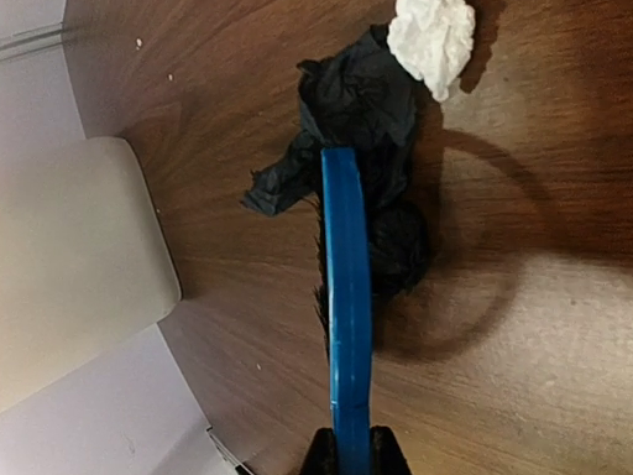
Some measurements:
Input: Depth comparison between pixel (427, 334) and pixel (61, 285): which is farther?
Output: Looks like pixel (61, 285).
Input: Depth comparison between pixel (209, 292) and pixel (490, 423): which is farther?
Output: Looks like pixel (209, 292).
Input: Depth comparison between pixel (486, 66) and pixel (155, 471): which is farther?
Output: Looks like pixel (155, 471).
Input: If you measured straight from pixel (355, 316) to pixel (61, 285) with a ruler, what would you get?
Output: That's roughly 295 millimeters.
